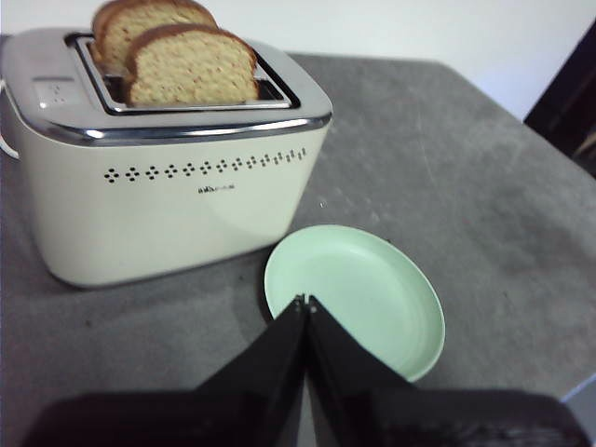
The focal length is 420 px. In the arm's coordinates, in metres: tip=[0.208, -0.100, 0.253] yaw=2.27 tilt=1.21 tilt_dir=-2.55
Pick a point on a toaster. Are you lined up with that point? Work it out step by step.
Toaster: at (167, 200)
Where the gripper would land, going straight down: below the picture
Gap right in the picture: about -0.077 m
Gap up in the picture: about 0.181 m
Picture right, in the arm's axes = (cos(yaw), sin(yaw)) = (cos(2.27), sin(2.27)) = (-0.644, 0.765)
Picture up, in the arm's axes = (-sin(yaw), cos(yaw)) = (-0.765, -0.644)
Move = gap right * picture right + gap up * picture up = -0.077 * (-0.644, 0.765) + 0.181 * (-0.765, -0.644) = (-0.089, -0.175) m
Goal = tip + move = (0.208, -0.100) + (-0.089, -0.175) = (0.119, -0.275) m
Length of the move = sqrt((-0.089)^2 + (-0.175)^2) = 0.196 m
Lined up (within 0.02 m)? 0.196 >= 0.02, so no
